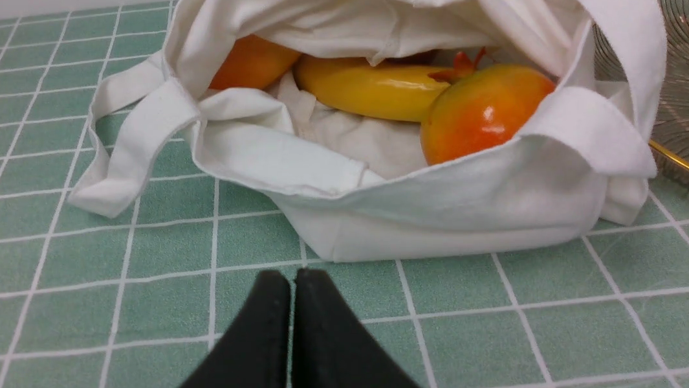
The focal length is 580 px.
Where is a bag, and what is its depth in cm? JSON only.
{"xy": [445, 212], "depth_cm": 26.0}
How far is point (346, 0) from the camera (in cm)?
32.3
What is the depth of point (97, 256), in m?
0.337
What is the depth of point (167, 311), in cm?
30.5
